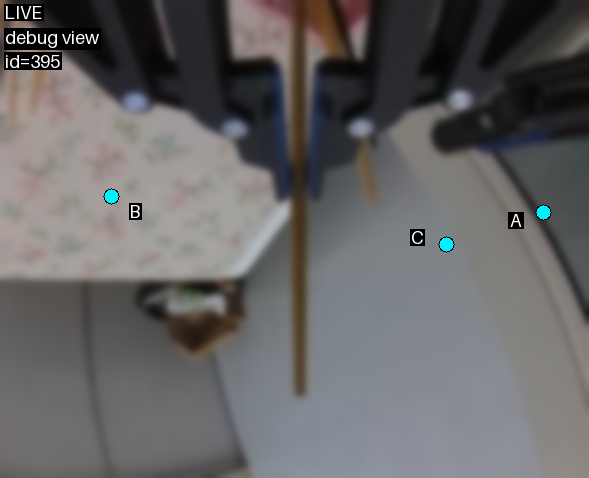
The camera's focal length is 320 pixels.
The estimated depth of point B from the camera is 36 cm.
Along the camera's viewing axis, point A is 21 cm out.
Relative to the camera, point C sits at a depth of 42 cm.
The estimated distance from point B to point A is 47 cm.
